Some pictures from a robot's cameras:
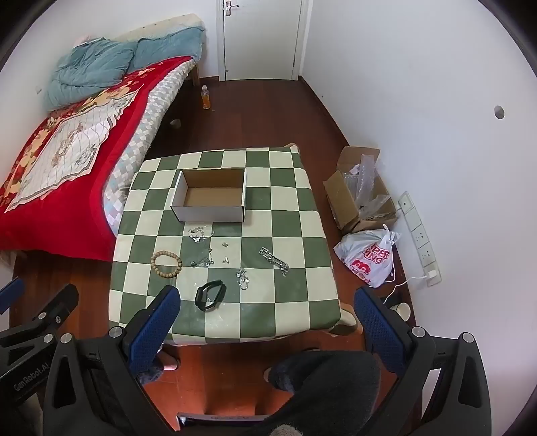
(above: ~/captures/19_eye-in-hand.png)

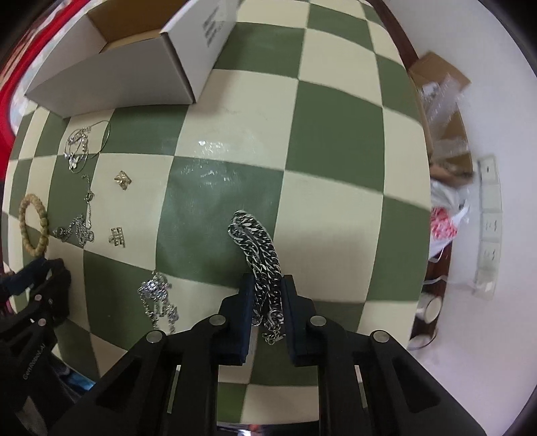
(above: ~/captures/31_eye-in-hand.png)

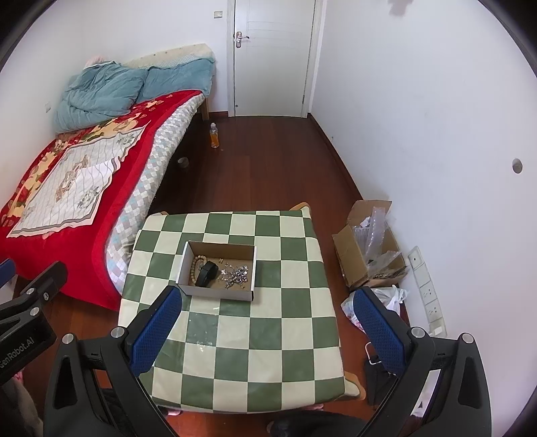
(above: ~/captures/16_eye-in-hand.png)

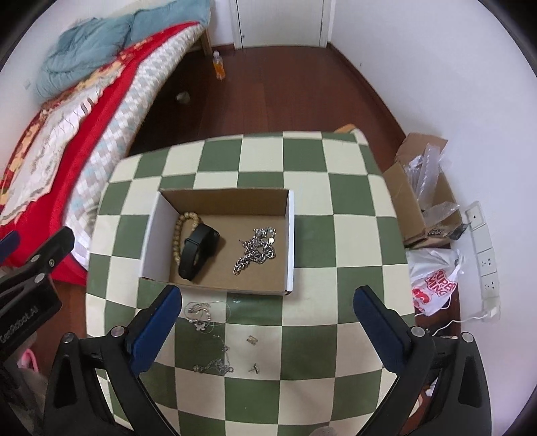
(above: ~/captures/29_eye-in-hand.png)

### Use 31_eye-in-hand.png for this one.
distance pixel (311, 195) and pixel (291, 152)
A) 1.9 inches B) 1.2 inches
B

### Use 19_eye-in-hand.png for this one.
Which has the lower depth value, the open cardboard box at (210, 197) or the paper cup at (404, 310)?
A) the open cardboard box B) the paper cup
A

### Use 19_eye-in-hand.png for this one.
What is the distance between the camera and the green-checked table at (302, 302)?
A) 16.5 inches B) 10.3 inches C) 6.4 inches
A

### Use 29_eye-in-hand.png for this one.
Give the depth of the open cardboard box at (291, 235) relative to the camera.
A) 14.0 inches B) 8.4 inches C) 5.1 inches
B

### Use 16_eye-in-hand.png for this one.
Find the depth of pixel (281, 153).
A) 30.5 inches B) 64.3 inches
B

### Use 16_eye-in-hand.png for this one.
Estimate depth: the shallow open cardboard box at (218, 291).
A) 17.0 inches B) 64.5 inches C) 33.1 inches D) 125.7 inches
A

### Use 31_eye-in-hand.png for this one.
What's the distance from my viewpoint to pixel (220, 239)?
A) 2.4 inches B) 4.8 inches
B

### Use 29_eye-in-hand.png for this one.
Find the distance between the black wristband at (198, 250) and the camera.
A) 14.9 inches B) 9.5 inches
B

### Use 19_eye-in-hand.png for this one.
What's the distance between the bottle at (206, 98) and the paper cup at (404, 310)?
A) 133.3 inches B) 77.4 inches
B

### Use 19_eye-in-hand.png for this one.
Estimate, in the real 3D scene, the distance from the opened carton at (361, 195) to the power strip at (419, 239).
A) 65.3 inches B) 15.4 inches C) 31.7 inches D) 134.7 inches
B

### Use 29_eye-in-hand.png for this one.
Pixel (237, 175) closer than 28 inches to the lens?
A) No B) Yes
B

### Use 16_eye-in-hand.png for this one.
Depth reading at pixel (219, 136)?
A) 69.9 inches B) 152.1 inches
A

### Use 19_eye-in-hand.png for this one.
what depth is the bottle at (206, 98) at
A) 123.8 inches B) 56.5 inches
B

